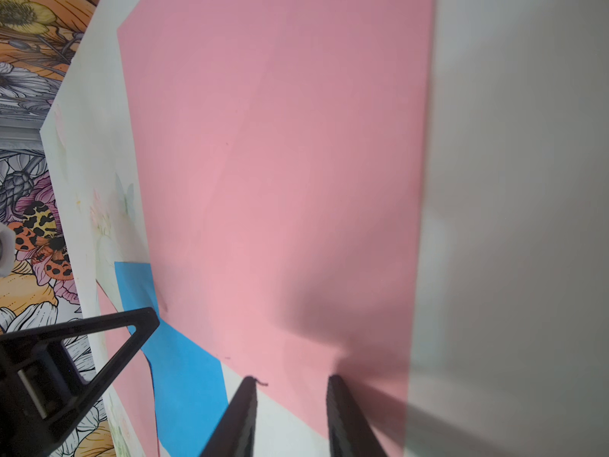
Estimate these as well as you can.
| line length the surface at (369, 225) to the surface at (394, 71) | 3.7 cm |
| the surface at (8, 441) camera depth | 12.3 cm |
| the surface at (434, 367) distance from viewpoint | 7.4 cm |
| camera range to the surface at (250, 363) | 12.9 cm |
